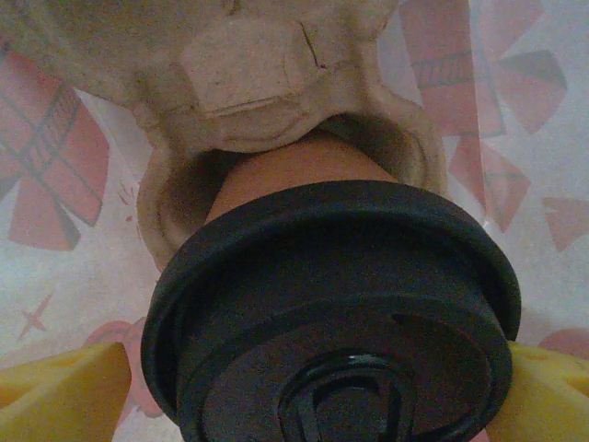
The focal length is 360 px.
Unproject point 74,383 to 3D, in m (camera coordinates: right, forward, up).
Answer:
(-0.045, 0.072, -0.033)

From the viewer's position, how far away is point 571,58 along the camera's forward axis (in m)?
0.142

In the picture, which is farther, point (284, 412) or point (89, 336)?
point (89, 336)

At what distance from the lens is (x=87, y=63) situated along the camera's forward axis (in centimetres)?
10.2

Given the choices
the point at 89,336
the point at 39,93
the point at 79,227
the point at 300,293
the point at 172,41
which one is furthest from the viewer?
the point at 89,336

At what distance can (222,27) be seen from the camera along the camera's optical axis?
0.100 metres

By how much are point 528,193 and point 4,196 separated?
25.0cm

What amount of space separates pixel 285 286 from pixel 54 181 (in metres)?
0.144

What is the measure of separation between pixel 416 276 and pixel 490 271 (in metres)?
0.026

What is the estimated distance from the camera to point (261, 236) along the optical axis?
0.074 metres

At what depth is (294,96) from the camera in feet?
0.357

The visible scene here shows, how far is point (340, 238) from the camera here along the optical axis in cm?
7.4

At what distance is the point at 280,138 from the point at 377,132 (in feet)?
0.115

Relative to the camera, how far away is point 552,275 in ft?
0.687

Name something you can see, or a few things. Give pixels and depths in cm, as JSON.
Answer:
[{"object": "pulp tray", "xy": [248, 83], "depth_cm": 10.6}, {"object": "takeout coffee", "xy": [341, 304], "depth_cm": 6.4}, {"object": "stiff black lid", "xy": [276, 249], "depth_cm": 7.6}]

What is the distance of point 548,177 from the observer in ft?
0.565

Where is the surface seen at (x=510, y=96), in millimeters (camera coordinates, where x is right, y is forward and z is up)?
(90, 149, 52)

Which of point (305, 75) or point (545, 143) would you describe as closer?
point (305, 75)
